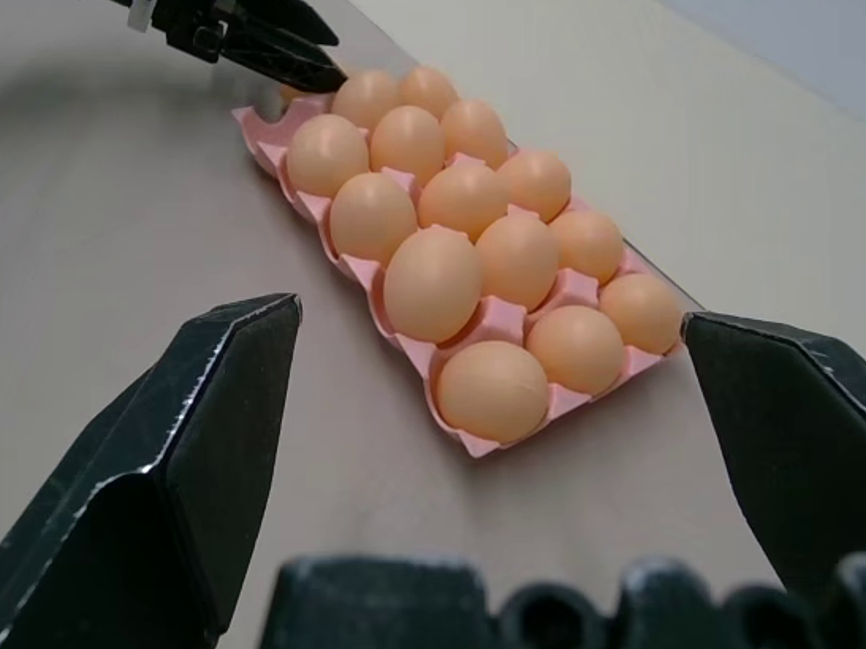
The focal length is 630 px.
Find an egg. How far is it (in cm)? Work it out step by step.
Position in the image: (494, 387)
Edges: (441, 372), (546, 408)
Span in the image = sqrt((546 - 441)^2 + (408 - 372)^2) = 111 px
Actual span: about 4.3 cm
Depth = focal length * actual span / span in the image = 630 * 4.3 / 111 = 24.4 cm
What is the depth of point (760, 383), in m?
0.08
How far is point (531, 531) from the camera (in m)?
0.24
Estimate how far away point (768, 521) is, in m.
0.08
